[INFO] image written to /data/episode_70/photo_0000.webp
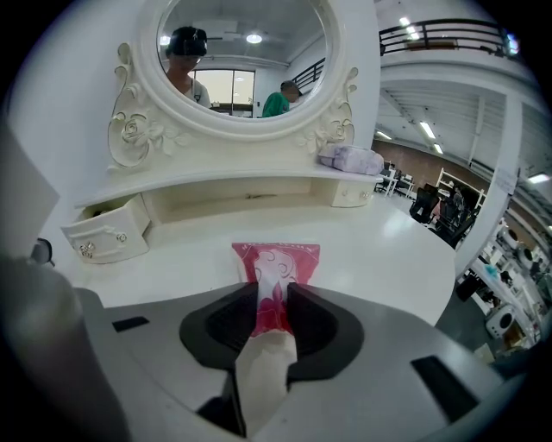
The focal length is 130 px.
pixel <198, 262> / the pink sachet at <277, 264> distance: 10.5 cm
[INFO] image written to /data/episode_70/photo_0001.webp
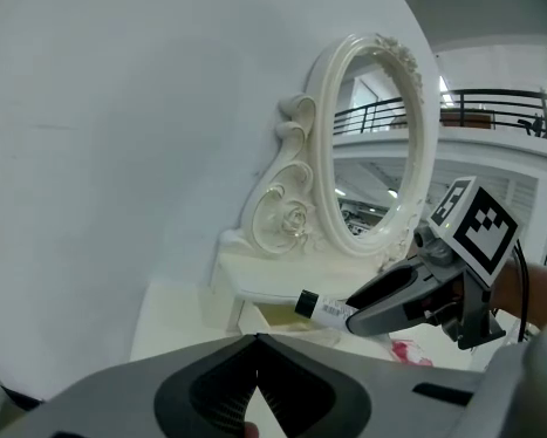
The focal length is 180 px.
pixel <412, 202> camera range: 57.6 cm
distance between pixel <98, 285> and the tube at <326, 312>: 39.7 cm
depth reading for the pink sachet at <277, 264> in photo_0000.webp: 11.2 cm
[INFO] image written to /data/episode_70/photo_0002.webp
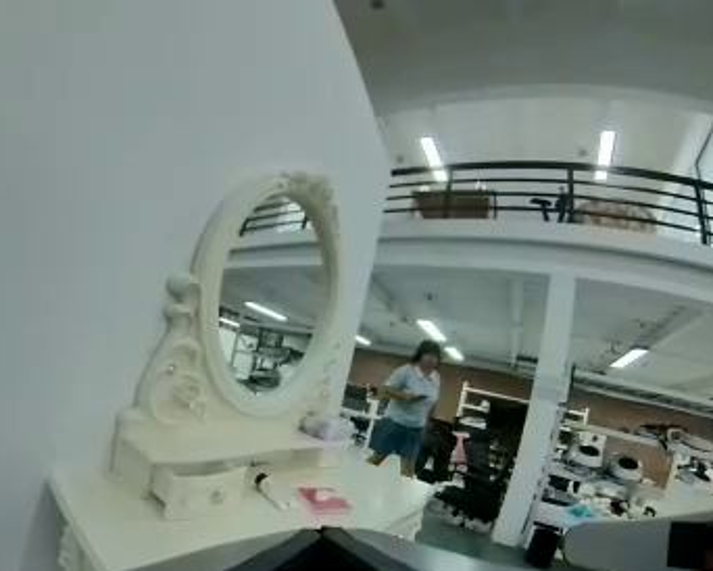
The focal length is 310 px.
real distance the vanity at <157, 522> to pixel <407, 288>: 415.1 cm
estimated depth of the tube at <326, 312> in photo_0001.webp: 17.8 cm
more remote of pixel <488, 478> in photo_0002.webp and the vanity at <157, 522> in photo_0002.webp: pixel <488, 478> in photo_0002.webp
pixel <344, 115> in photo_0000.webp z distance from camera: 29.3 cm
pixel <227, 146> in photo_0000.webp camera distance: 25.9 cm
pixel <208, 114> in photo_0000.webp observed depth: 20.2 cm
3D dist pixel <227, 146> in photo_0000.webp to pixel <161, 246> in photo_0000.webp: 23.7 cm
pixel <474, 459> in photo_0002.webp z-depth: 325.8 cm
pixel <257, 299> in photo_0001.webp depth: 20.6 cm
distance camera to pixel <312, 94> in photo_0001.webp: 32.9 cm
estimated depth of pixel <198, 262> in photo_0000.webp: 14.7 cm
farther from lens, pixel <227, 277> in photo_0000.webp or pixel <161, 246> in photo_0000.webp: pixel <161, 246> in photo_0000.webp
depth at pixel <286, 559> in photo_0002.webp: 6.5 cm
